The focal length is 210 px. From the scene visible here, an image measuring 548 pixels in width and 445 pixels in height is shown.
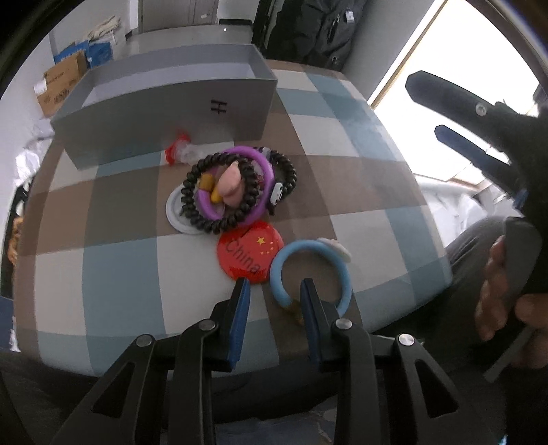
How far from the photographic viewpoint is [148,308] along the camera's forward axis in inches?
4.41

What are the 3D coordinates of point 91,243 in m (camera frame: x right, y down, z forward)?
(-0.136, 0.007, 0.114)

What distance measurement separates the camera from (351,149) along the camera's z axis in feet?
0.691

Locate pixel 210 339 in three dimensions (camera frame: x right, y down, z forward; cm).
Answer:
(-2.3, 3.9, 6.9)

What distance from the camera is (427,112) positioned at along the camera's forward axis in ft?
1.298

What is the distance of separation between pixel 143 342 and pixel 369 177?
22.7cm

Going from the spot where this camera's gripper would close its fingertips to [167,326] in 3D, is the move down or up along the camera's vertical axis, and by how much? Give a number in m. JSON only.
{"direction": "down", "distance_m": 0.023}

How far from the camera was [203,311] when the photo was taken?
0.120 m

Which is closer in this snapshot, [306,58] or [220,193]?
[220,193]

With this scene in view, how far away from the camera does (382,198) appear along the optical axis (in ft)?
0.631

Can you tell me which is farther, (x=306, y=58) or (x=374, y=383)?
(x=306, y=58)

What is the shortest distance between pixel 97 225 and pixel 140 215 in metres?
0.039

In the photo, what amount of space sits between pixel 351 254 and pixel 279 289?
0.068 metres

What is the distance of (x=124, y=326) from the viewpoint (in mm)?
102

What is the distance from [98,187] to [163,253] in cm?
9.1

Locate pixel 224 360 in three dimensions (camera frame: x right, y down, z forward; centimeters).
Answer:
(-1.7, 4.3, 6.1)

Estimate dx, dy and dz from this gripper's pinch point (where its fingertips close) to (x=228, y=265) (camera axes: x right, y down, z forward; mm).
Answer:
(-29, -14, 3)

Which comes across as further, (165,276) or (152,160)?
(152,160)

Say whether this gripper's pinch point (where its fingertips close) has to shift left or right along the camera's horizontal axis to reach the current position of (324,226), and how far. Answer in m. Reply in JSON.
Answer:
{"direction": "right", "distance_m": 0.041}

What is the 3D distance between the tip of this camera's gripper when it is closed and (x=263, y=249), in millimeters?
27

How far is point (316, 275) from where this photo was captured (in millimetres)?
146

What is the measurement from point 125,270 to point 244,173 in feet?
0.341

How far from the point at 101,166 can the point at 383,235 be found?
0.871 ft

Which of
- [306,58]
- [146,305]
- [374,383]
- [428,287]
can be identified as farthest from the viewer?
[306,58]

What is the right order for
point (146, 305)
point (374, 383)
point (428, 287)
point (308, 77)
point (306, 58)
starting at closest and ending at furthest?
point (374, 383), point (146, 305), point (428, 287), point (308, 77), point (306, 58)

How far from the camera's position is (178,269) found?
0.416ft

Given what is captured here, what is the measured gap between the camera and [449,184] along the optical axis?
869 mm
